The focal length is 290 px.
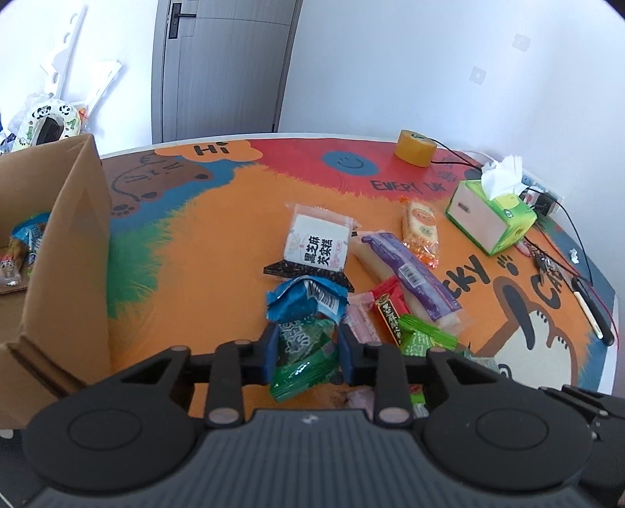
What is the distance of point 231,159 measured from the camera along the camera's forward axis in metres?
0.386

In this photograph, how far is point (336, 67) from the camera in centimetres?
121.9

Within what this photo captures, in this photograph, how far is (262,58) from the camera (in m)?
1.499

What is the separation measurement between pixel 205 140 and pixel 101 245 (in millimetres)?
314

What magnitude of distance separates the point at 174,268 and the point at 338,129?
1318 mm

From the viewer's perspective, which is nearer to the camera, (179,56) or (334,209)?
(334,209)

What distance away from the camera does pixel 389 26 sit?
2.829 ft

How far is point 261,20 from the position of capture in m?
1.302

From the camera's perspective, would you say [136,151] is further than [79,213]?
Yes

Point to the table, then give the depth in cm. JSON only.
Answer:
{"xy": [219, 250], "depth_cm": 25.1}

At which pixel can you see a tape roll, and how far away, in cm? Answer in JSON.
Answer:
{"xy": [416, 149], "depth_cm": 50.1}

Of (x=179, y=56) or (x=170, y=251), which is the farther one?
(x=179, y=56)

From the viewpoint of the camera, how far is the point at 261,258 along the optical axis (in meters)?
0.254

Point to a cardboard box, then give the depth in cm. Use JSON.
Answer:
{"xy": [74, 235], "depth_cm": 12.4}

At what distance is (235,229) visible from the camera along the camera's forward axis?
27.6 cm

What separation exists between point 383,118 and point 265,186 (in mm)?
944

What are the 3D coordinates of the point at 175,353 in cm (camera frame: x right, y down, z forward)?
(-4.6, 3.2, 8.9)

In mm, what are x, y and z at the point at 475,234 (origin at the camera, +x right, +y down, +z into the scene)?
(224, -37, 345)

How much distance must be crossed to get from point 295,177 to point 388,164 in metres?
0.203

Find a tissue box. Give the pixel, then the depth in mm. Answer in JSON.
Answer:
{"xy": [490, 213], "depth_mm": 316}

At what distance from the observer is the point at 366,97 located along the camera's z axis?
3.639 ft
